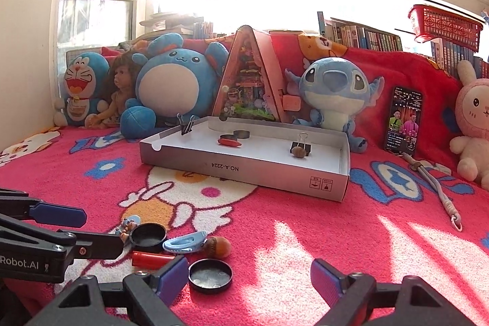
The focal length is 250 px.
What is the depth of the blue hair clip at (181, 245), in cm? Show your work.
Real size ≈ 3.6 cm
Endpoints: (165, 250), (206, 239)
Size in the image = sqrt((206 - 165)^2 + (250 - 239)^2) = 42 px
Depth = focal length * real size / size in the image = 250 * 3.6 / 42 = 21.4 cm
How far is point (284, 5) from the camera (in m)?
0.639
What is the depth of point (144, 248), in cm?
19.2
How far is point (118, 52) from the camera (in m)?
0.656
